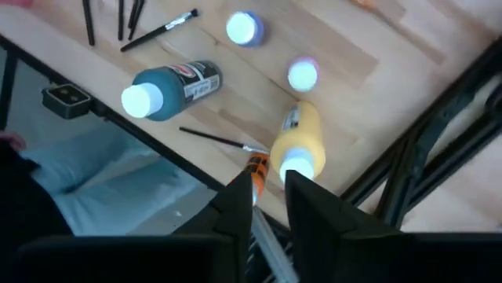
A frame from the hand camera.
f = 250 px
Under 30 centimetres from my fingertips to the small purple bottle at (245, 23)? Return JSON.
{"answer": true}
How big is the gap between the gripper tips and the thin paintbrush at (192, 14) (centimeters)? Return JSON.
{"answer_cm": 29.6}
How far does the hand have to reach forward to get level with the blue bottle at (168, 87) (centimeters)? Return JSON.
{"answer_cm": 13.6}
Determine the left-right offset of the blue bottle at (168, 87) from the fingertips. Give it in centimeters. Return JSON. Count right as positive.
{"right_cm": -8.4}
